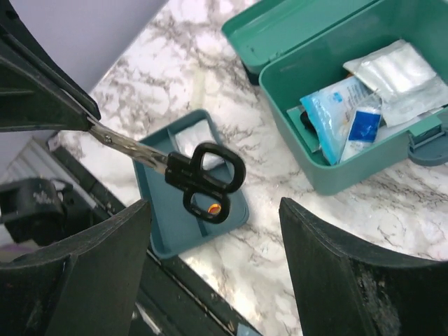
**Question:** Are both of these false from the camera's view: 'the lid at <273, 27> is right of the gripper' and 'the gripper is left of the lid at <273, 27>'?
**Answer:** no

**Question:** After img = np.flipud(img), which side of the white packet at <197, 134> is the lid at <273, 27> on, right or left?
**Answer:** right

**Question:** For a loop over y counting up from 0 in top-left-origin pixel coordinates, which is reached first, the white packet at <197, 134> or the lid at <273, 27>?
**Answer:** the lid

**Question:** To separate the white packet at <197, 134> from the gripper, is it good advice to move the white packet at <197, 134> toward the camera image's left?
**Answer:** yes

